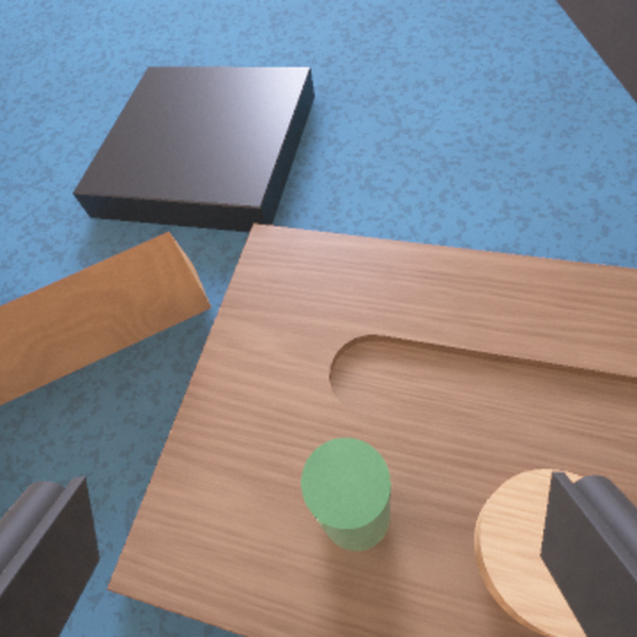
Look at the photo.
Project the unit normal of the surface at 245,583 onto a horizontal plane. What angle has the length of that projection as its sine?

0°.

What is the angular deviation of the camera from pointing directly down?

31°.

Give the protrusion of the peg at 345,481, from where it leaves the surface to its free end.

5 cm.

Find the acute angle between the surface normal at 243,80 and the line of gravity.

0°.

